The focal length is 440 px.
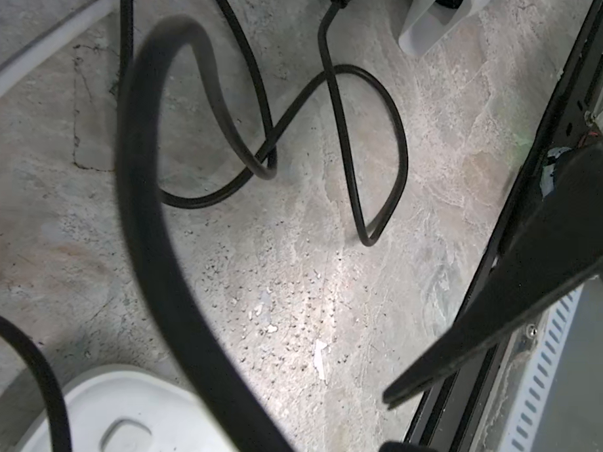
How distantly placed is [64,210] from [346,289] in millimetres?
145

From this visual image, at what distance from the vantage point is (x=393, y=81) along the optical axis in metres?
0.312

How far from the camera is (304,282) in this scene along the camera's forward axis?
26.8 centimetres

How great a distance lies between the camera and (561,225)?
3.37 inches

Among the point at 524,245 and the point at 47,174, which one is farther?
the point at 47,174

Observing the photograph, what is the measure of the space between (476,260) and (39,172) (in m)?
0.270

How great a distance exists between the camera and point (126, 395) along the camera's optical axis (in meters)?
0.199

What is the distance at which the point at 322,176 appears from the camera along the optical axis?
0.281 m

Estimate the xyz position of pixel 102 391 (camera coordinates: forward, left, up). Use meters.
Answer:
(0.196, 0.075, -0.063)

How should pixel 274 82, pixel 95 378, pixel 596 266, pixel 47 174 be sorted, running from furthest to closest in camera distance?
pixel 274 82 → pixel 47 174 → pixel 95 378 → pixel 596 266

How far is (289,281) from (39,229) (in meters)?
0.114

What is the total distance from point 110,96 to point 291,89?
9.2 cm

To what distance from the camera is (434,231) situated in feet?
1.027

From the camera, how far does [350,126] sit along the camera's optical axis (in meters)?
0.293

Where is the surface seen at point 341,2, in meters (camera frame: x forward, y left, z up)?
(0.282, -0.027, 0.126)

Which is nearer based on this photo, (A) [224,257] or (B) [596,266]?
(B) [596,266]

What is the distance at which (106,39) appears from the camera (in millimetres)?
244

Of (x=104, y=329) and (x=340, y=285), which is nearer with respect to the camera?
(x=104, y=329)

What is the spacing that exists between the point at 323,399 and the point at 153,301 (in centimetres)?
22.3

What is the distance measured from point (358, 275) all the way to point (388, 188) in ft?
0.198

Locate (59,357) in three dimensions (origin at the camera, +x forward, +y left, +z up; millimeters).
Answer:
(220, 100, -55)

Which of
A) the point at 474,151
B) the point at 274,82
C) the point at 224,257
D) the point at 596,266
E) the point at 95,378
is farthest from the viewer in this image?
the point at 474,151

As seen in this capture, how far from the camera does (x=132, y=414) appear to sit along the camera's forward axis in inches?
7.84
